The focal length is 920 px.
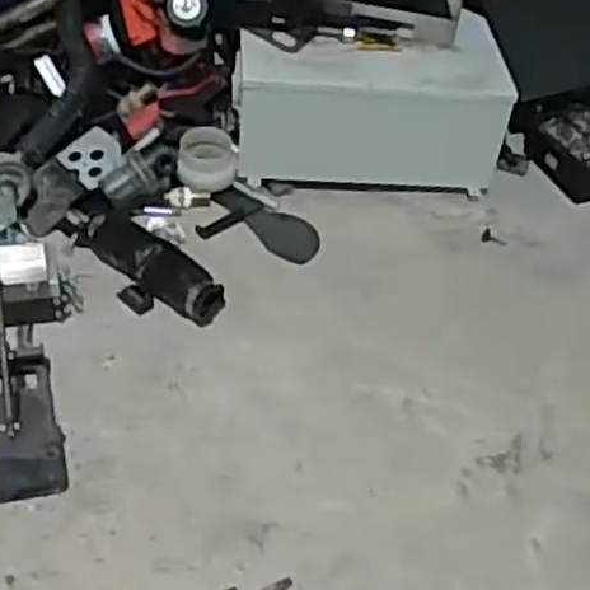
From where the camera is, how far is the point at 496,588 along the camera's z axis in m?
1.041

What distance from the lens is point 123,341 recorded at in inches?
50.01

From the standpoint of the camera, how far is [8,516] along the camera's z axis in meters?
1.069

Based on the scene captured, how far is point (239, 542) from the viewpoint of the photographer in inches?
42.25

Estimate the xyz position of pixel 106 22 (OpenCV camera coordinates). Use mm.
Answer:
(-313, -451, 1535)

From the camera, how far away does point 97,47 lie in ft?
5.037

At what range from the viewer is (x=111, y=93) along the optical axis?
5.083 feet

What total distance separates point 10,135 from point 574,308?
2.995 feet

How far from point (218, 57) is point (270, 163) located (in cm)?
23.9

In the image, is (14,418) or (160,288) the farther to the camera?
(160,288)

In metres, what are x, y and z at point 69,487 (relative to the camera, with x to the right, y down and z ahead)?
(-0.272, 0.232, 1.106)

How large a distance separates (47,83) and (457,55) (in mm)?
672

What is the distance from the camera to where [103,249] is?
4.461ft

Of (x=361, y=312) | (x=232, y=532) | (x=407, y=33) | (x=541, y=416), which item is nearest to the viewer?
(x=232, y=532)

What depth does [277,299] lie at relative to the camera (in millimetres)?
1345

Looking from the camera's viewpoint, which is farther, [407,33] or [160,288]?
[407,33]

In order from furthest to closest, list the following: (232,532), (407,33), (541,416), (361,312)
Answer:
(407,33) → (361,312) → (541,416) → (232,532)

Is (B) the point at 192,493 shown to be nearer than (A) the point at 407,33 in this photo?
Yes

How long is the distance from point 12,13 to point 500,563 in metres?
1.167

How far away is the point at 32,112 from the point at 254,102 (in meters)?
0.352

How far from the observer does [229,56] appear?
1.573 m

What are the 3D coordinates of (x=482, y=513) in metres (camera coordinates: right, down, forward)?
(0.228, 0.265, 1.111)

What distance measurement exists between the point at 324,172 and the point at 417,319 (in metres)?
0.313
